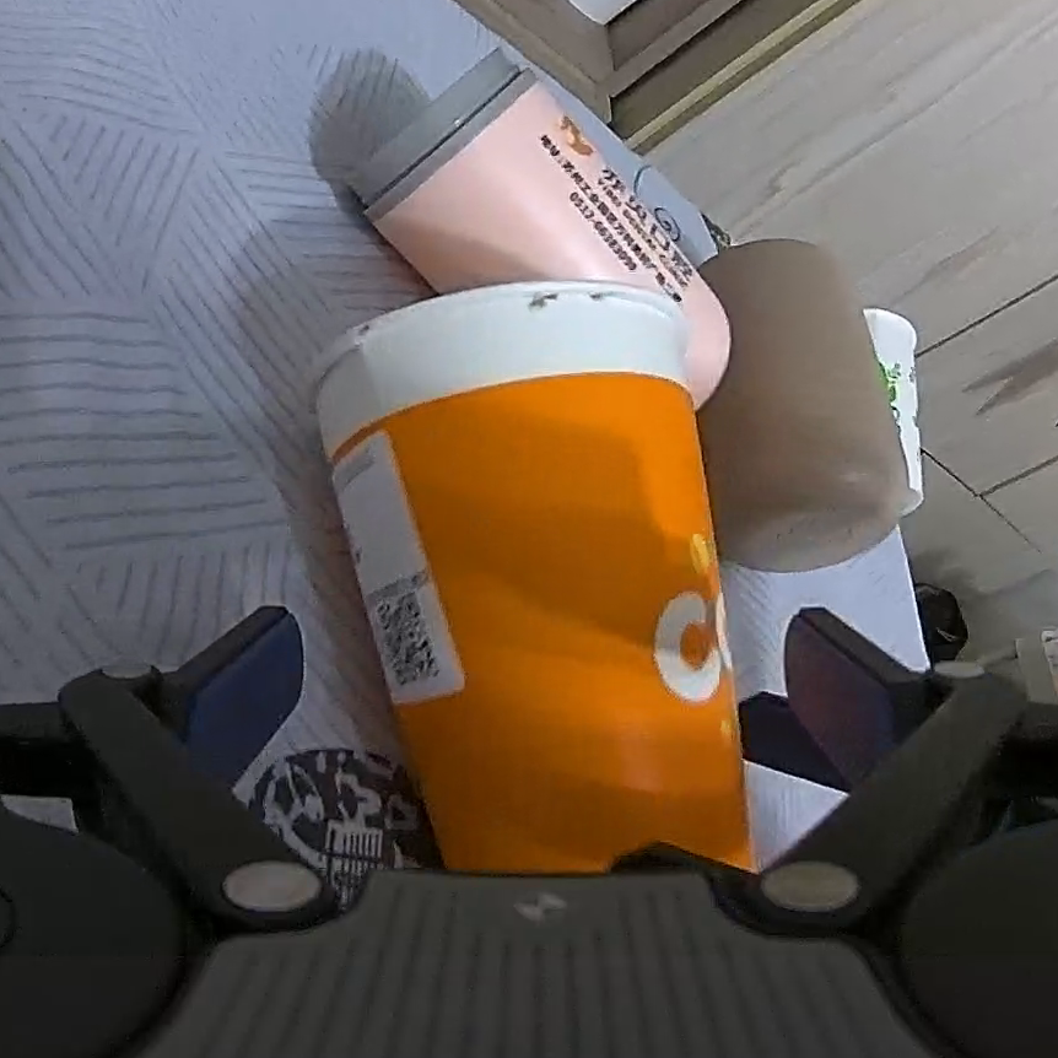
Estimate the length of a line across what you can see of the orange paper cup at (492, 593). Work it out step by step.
True size ≈ 6.7 cm
Edges: (369, 610), (717, 564)
Size in the image = √((717 - 369)² + (610 - 564)²) = 351 px
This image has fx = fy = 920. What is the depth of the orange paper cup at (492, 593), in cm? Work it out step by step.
Depth = focal length × true size / size in the image = 920 × 6.7 / 351 = 17.6 cm
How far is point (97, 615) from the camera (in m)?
0.15
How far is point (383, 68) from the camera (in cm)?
30.3
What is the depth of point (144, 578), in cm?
16.1
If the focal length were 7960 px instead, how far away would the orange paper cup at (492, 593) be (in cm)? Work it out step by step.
Depth = focal length × true size / size in the image = 7960 × 6.7 / 351 = 151.9 cm
